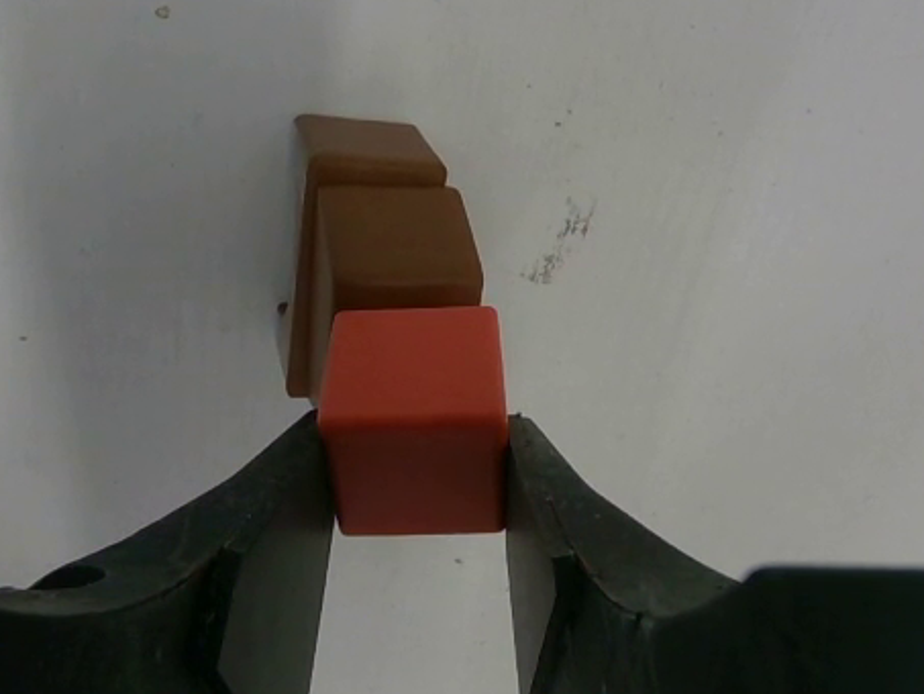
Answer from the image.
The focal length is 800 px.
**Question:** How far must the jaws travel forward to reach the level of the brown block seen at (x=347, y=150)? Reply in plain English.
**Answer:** Projected onto the approach axis, the distance from the fingertips to the brown block seen at (x=347, y=150) comes to 5.4 centimetres.

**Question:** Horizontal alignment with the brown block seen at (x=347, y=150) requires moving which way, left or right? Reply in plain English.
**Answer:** For alignment with the brown block seen at (x=347, y=150), the direction of travel is left.

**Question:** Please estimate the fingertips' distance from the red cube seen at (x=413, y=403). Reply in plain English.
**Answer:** The gap between the jaw tips and the red cube seen at (x=413, y=403) is about 2.2 centimetres.

